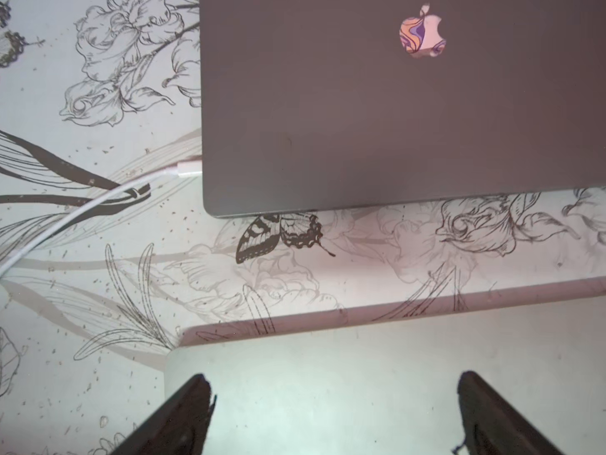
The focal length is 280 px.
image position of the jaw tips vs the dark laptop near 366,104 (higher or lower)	Lower.
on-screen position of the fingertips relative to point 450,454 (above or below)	Above.
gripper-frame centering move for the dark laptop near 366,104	0.8 inches to the right and 2.9 inches up.
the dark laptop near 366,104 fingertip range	6.4 inches.
